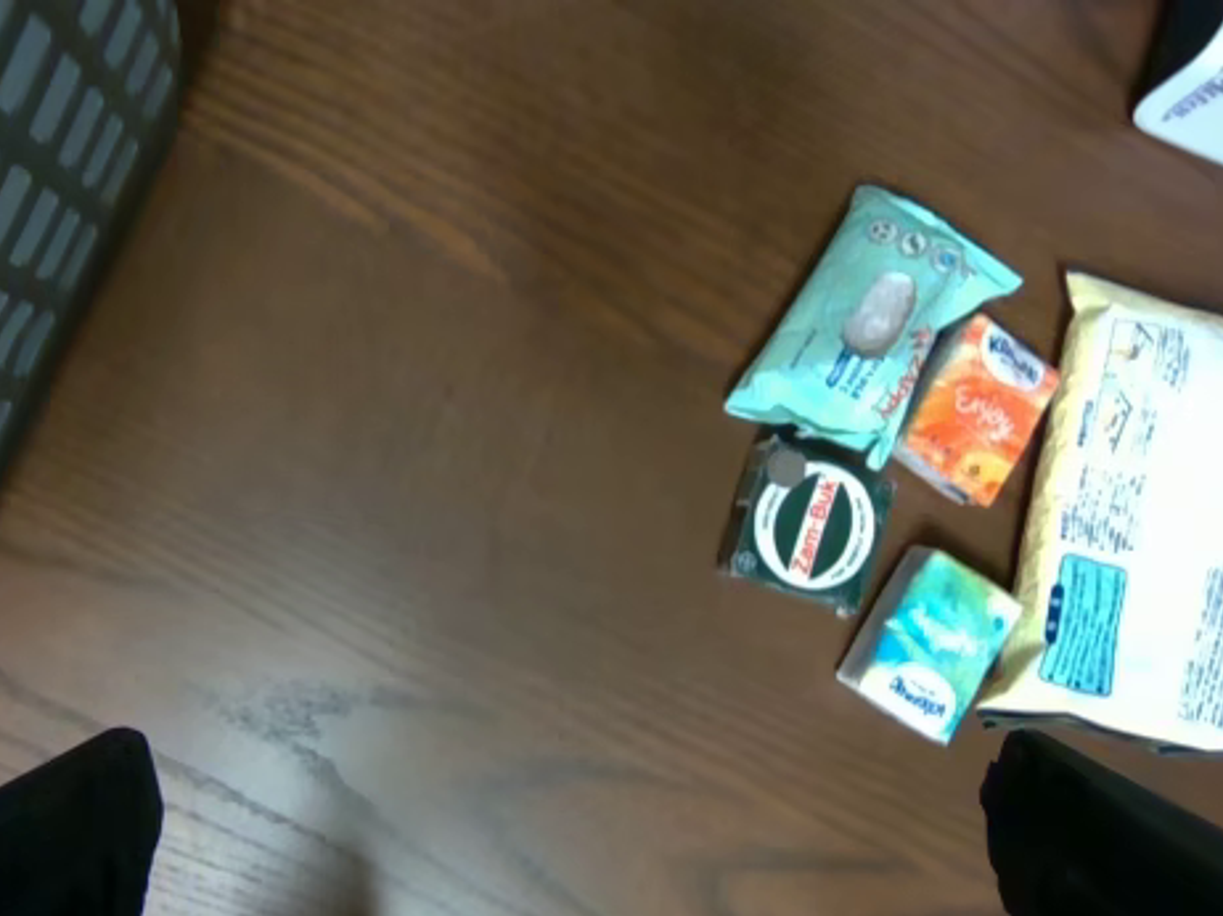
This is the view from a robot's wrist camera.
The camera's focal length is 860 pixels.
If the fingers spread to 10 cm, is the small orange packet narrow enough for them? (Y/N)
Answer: Y
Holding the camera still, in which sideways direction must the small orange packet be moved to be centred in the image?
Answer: left
